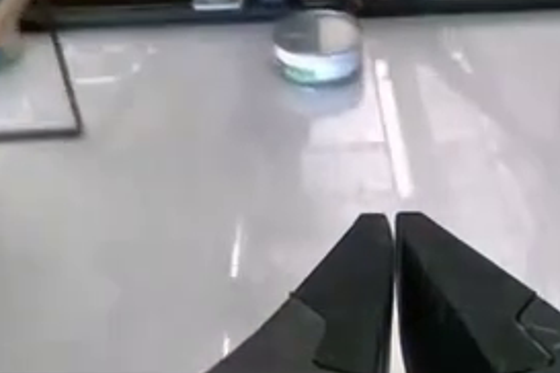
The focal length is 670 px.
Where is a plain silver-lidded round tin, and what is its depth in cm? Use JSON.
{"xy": [318, 33], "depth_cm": 62.2}
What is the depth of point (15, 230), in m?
0.47
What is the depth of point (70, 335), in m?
0.40
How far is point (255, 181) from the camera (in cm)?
50.5
